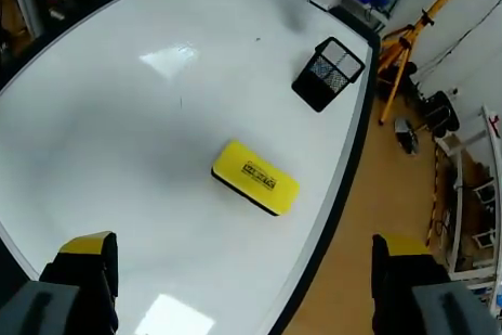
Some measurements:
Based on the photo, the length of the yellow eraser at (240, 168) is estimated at 108 mm.
